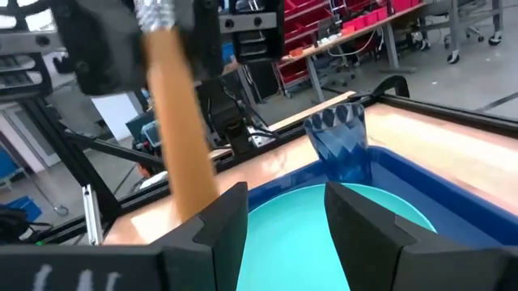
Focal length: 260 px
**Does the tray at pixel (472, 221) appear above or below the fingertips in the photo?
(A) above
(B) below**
(B) below

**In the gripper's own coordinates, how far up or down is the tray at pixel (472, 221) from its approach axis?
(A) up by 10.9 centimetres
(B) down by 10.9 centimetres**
(B) down by 10.9 centimetres

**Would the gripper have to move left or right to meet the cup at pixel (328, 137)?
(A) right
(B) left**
(A) right

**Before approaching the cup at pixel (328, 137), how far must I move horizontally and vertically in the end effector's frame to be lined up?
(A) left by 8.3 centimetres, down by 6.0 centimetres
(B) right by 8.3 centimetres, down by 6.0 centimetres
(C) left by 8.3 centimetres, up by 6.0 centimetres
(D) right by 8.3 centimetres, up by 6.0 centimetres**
(B) right by 8.3 centimetres, down by 6.0 centimetres

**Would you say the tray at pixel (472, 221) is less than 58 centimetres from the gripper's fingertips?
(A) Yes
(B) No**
(A) Yes

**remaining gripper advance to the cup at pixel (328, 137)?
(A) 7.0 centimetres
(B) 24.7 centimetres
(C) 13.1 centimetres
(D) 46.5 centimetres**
(B) 24.7 centimetres

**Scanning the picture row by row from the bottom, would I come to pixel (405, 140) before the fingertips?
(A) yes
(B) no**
(B) no

